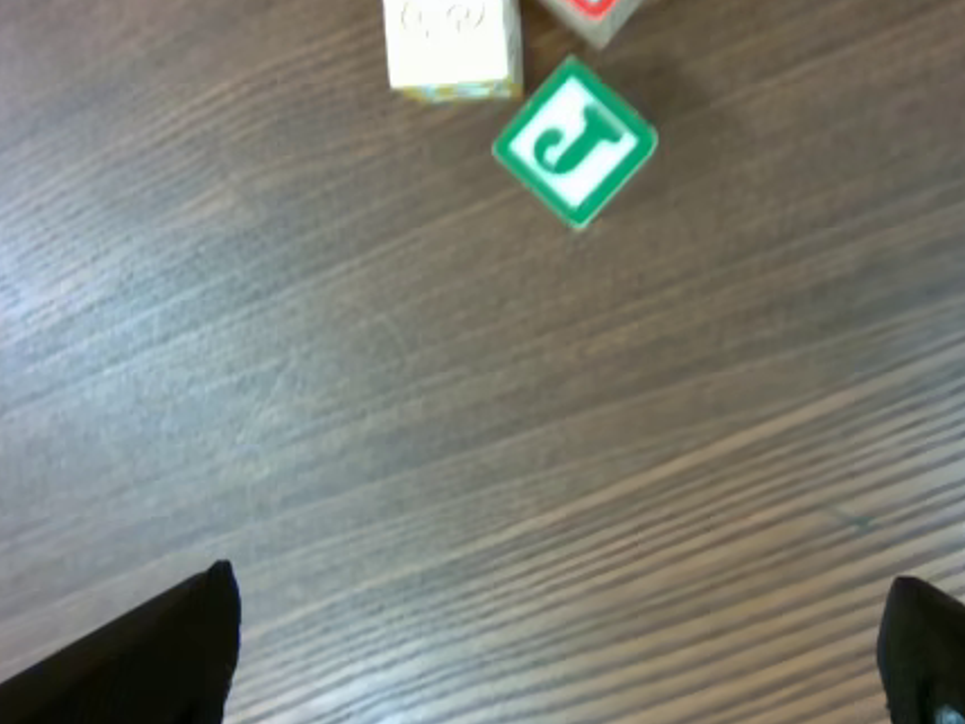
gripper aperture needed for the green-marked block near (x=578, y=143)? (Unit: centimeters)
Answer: 3.0cm
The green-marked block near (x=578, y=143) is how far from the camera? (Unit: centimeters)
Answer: 17.5cm
